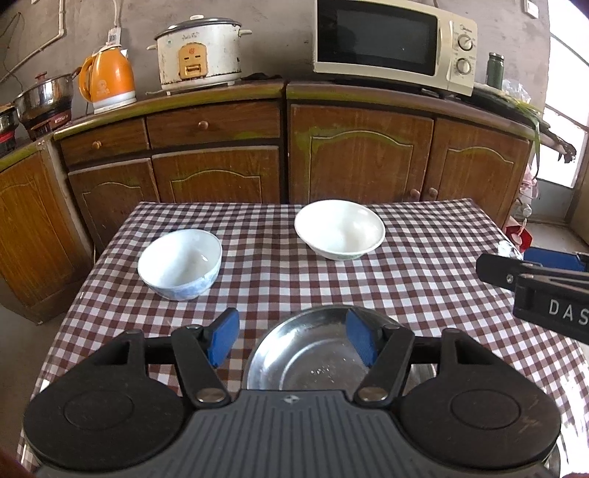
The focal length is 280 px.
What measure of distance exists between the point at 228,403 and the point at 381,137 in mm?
686

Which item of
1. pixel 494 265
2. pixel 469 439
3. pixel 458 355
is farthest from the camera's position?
pixel 494 265

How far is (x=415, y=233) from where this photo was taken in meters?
0.518

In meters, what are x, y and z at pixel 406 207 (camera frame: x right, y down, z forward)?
(0.273, -0.105, 0.618)

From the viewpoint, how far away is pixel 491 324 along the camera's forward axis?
336 mm

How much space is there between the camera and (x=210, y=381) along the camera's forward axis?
66mm

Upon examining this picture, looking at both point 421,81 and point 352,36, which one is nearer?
point 352,36

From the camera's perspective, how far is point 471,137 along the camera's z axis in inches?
23.09

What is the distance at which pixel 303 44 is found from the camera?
2.759ft

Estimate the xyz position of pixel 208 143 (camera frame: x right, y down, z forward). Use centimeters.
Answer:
(-22.2, -28.1, 65.6)

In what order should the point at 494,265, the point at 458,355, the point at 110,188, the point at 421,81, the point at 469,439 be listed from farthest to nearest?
the point at 110,188, the point at 421,81, the point at 494,265, the point at 458,355, the point at 469,439

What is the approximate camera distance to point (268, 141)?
2.158 ft

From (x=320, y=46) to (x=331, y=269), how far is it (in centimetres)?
55.3

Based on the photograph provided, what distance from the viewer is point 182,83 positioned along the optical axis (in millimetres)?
633

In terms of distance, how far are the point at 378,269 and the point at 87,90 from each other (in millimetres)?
1063

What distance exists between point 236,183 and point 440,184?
1.882 ft

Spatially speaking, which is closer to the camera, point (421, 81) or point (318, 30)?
point (318, 30)

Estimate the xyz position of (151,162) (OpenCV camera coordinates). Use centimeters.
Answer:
(-40.1, -24.9, 67.6)

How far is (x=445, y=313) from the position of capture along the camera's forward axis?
36.6cm

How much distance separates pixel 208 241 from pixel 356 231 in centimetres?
25.8

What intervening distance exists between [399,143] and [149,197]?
2.371 feet

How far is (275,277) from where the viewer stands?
1.401ft
